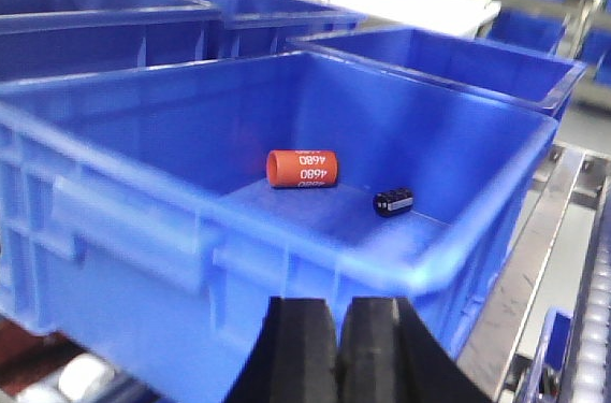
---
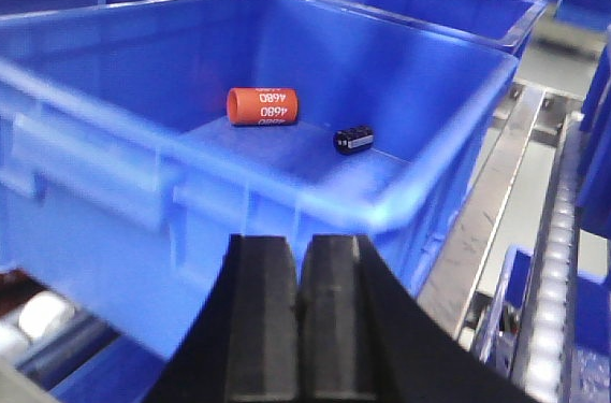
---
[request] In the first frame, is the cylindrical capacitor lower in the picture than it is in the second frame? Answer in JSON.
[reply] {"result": "yes"}
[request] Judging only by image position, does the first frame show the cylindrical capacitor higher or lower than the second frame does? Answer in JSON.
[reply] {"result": "lower"}
